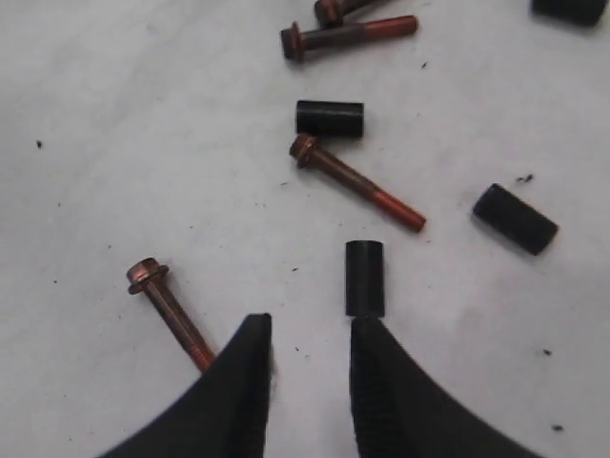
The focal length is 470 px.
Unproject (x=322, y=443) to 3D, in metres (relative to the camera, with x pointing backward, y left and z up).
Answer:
(-0.203, -0.006, -0.102)

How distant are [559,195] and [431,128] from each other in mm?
68

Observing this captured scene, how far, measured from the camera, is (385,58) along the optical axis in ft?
0.807

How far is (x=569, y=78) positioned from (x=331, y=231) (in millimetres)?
144

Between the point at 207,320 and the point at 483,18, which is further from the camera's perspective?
the point at 483,18

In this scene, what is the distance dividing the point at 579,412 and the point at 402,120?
6.02 inches

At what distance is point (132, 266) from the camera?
22.4 cm

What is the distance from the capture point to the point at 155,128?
24.2 centimetres

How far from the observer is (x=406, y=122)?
0.237 metres

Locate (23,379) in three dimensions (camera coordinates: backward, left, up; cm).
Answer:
(-21.4, 13.0, -7.8)

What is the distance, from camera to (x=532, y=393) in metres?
0.205

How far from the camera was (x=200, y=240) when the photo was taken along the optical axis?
0.742 feet

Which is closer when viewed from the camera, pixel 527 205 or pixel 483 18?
pixel 527 205

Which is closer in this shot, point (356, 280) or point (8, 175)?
point (356, 280)

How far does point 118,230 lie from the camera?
22.9 centimetres

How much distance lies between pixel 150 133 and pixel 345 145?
0.100 metres

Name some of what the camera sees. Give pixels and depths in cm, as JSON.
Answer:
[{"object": "black sleeve", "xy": [363, 279], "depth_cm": 20.8}, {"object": "loose bolt", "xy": [172, 309], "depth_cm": 21.4}]

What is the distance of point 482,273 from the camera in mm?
217
